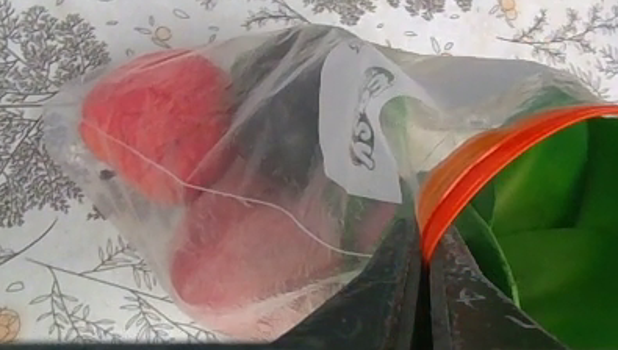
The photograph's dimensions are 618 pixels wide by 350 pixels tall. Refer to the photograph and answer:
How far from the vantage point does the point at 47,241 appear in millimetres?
348

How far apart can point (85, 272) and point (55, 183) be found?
0.148 feet

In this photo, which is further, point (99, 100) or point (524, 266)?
point (99, 100)

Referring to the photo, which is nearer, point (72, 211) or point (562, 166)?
point (562, 166)

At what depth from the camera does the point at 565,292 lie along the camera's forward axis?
6.22 inches

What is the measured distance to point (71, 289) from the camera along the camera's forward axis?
0.349 meters

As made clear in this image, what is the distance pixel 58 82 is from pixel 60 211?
0.207ft

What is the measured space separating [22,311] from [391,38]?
23.7 cm

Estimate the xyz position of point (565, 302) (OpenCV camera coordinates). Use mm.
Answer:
(62, 31, 157)

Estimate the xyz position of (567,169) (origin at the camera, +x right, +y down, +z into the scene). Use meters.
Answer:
(0.064, -0.001, 0.159)

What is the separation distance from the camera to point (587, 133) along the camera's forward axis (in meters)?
0.155

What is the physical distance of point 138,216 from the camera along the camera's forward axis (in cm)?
33.7

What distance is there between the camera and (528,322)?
0.086 m

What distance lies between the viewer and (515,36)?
0.417 metres

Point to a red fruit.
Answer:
[152,121]

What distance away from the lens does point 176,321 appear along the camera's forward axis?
359mm

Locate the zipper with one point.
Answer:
(551, 125)

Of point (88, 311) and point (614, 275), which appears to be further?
point (88, 311)

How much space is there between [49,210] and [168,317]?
77 mm
